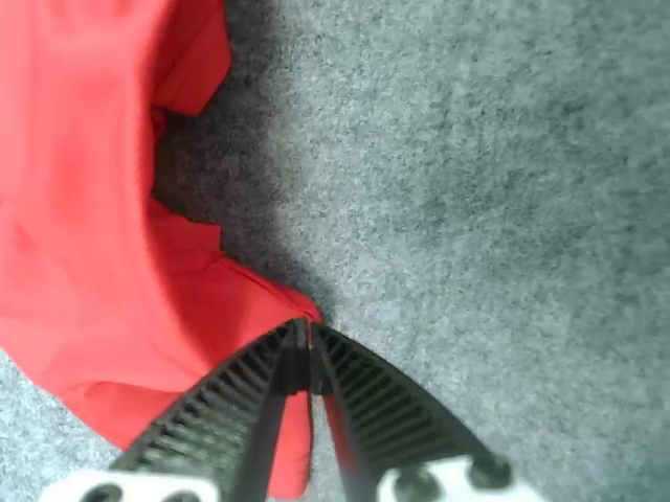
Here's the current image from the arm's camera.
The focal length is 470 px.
**Question:** What's the distance from my viewpoint to the point at 414,320?
a: 9.3 centimetres b: 18.7 centimetres
**Answer:** b

**Question:** Please report the distance between the lens and the point at 559,52.
a: 16.3 centimetres b: 33.7 centimetres c: 7.9 centimetres
**Answer:** a

**Question:** Next, the distance between the point at 361,174 and the point at 651,230.
a: 10.4 centimetres b: 19.8 centimetres c: 37.9 centimetres d: 72.4 centimetres
**Answer:** a

